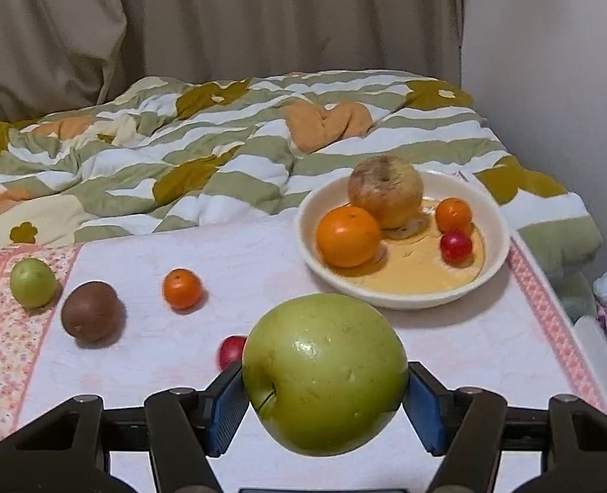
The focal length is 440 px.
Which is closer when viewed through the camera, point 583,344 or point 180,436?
point 180,436

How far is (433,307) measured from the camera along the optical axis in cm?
35.9

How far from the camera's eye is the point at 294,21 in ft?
4.46

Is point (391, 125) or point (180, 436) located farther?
point (391, 125)

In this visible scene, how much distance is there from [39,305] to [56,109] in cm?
125.4

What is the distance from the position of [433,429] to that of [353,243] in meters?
0.28

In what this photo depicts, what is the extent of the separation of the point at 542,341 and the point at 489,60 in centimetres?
112.6

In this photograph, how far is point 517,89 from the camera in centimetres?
104.7

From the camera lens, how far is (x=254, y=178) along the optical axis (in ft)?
2.71

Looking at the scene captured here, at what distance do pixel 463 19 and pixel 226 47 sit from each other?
816 mm

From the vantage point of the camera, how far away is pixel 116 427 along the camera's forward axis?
0.284ft

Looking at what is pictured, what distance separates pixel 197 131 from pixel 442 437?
3.488ft

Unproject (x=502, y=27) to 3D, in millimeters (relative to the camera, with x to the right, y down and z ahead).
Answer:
(549, -625, 1035)

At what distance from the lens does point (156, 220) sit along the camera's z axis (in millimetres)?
840

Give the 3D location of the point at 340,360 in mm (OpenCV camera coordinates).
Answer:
(10, 30, 113)

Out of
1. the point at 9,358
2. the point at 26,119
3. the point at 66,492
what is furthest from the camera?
the point at 26,119

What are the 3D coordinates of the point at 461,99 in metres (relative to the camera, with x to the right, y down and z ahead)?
(0.441, -0.420, 1.139)

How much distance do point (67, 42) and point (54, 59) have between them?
3.99 inches

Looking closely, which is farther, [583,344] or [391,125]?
[391,125]

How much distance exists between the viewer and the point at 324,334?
0.12 m

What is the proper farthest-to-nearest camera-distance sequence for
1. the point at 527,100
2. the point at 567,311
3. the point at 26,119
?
the point at 26,119 → the point at 527,100 → the point at 567,311

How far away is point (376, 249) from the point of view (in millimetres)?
379

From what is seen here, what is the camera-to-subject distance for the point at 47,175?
968 millimetres
